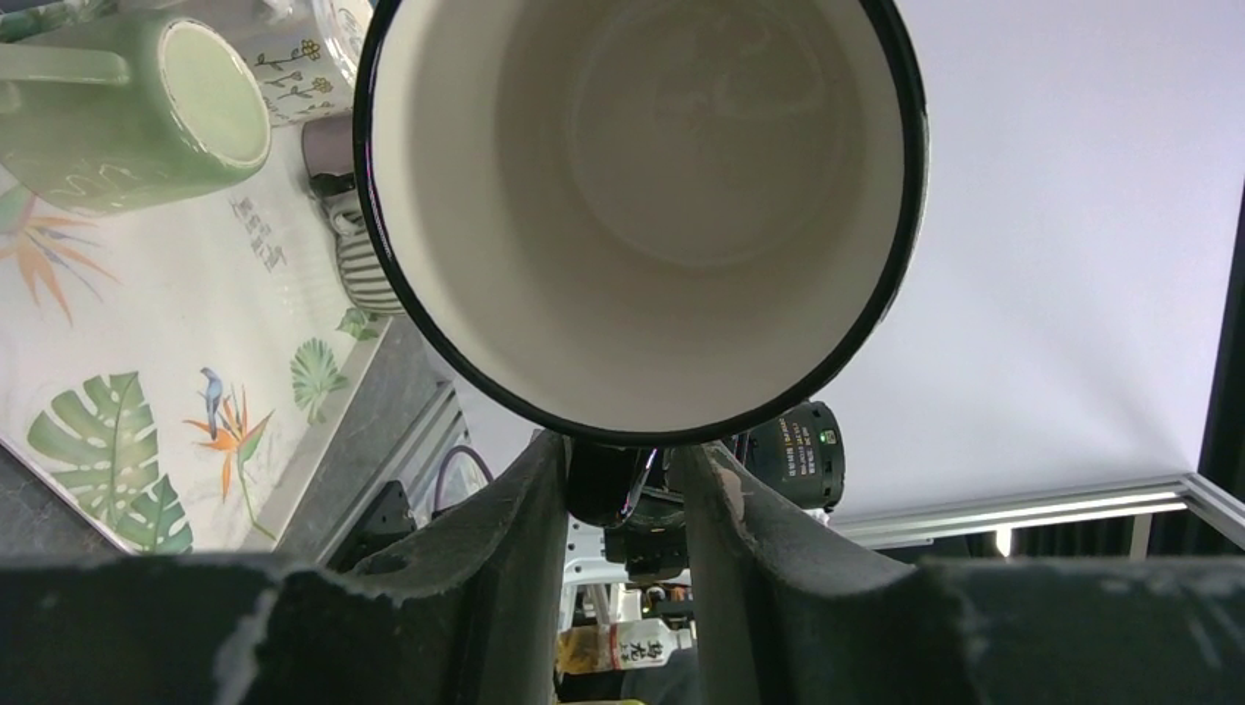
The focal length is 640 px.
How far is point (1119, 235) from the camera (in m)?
0.698
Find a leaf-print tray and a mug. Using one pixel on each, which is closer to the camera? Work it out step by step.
Leaf-print tray: pixel (188, 341), depth: about 38.5 cm
Mug: pixel (642, 160), depth: about 13.0 cm
Depths: 13.0 < 38.5
Closer to the camera: mug
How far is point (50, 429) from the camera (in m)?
0.297
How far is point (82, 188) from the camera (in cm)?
30.9
